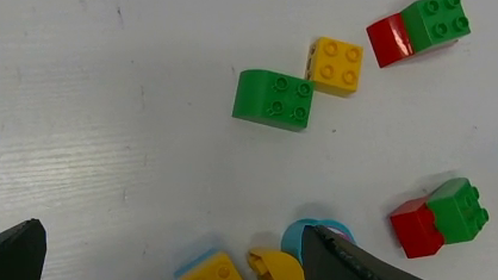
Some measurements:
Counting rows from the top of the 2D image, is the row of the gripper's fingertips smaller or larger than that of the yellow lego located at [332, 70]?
Larger.

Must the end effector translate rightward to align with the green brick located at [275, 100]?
Yes.

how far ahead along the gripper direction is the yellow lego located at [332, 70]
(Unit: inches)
~6.7 inches.

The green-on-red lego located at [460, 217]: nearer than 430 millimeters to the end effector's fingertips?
Yes.

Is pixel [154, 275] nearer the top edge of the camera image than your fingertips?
No.

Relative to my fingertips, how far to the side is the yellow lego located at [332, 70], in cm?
Right by 9.9 centimeters.

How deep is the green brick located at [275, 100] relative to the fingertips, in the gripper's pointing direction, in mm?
~147 millimeters.

